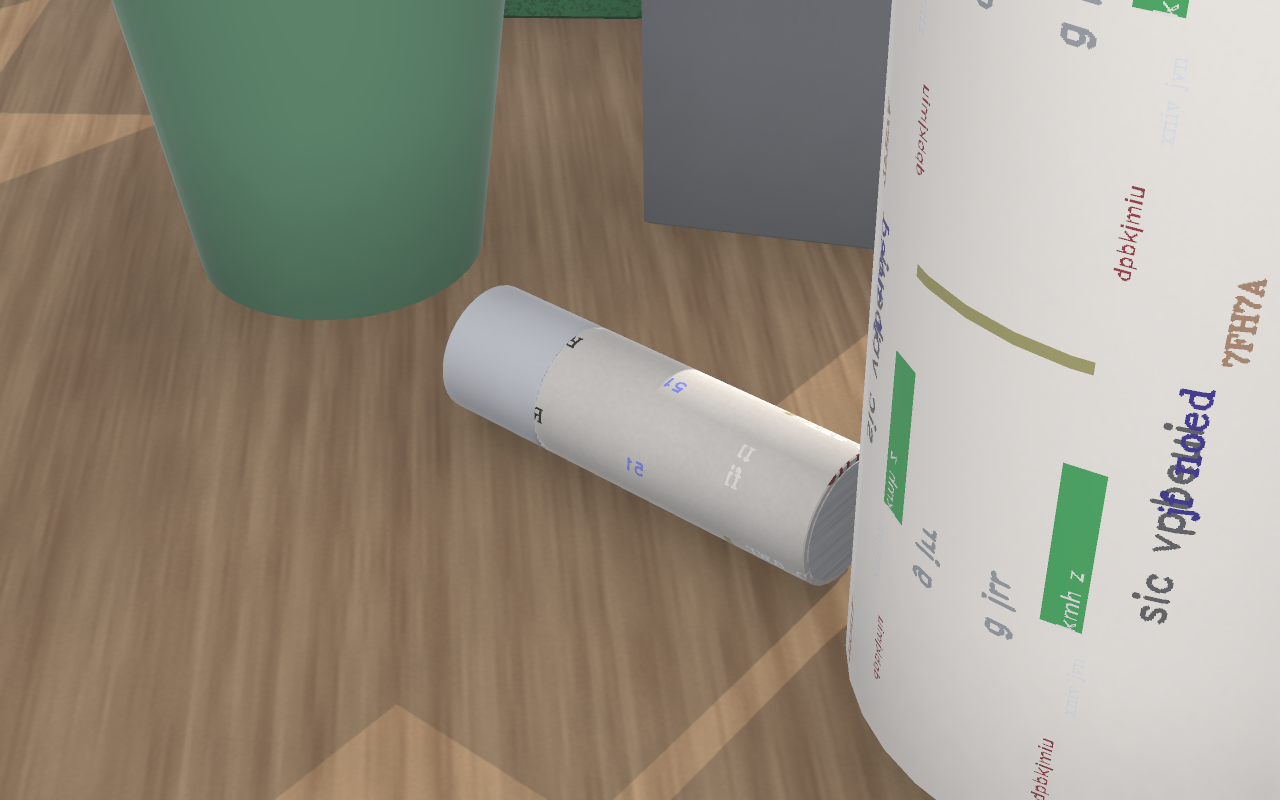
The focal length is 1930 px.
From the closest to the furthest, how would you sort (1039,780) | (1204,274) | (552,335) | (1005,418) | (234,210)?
1. (1204,274)
2. (1005,418)
3. (1039,780)
4. (552,335)
5. (234,210)

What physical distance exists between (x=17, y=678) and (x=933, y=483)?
5.19 inches

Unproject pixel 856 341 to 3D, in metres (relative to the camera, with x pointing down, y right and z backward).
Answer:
(-0.010, 0.037, -0.329)

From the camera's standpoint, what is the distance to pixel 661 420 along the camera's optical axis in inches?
11.03

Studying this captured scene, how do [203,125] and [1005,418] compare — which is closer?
[1005,418]

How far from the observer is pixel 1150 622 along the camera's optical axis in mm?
204

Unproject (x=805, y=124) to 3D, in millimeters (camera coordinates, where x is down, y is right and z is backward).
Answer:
(-49, 29, -340)

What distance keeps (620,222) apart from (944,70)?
176 mm

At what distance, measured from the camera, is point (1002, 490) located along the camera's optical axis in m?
0.205

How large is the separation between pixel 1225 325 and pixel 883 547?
6.1cm

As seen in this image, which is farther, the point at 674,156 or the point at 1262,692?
the point at 674,156

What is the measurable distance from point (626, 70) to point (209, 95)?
12.7 centimetres

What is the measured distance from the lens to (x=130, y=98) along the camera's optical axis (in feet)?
1.327

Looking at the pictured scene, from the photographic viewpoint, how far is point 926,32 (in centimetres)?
19.1

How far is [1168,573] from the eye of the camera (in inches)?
7.87

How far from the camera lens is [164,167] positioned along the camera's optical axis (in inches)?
14.97

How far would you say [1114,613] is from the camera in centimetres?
20.5

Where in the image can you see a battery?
(659, 430)
